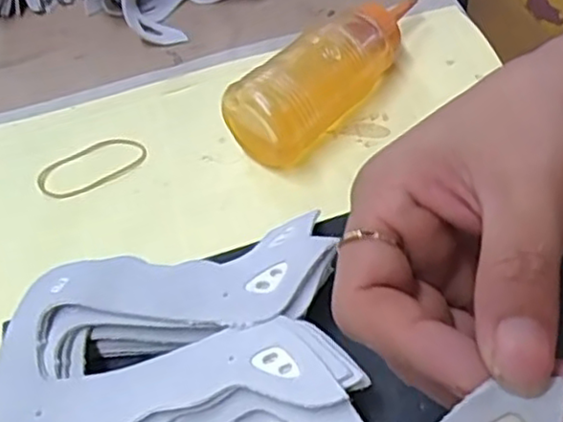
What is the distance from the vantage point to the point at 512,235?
6.61 inches

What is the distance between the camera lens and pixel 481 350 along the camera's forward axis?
0.161 m

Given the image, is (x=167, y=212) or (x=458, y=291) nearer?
(x=458, y=291)

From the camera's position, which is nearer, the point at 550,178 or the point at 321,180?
the point at 550,178

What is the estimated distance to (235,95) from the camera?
1.169ft

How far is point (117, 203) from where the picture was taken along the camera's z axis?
378 millimetres

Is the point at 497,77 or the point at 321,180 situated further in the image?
the point at 321,180

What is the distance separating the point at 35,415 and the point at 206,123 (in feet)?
0.633

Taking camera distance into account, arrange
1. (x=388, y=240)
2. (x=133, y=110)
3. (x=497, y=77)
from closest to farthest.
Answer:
(x=388, y=240) < (x=497, y=77) < (x=133, y=110)

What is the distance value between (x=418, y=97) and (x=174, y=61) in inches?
6.31

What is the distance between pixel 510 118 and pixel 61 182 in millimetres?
272

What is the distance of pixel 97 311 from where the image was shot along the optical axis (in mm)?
284

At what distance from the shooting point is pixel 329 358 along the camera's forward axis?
254 mm

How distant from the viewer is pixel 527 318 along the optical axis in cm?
15.9

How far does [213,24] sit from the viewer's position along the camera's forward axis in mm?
459

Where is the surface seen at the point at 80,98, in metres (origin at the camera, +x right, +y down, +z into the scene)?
(-0.124, -0.071, 0.435)

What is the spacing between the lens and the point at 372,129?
384 millimetres

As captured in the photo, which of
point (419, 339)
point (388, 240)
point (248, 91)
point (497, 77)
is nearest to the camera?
point (419, 339)

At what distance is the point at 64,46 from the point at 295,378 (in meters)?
0.315

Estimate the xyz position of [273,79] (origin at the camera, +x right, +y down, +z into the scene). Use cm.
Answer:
(-0.4, -6.9, 35.6)

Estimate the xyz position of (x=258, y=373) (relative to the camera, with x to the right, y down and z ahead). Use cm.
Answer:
(-0.7, 5.8, 25.2)

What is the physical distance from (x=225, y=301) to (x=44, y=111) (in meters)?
0.222

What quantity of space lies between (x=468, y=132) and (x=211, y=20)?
30.9cm
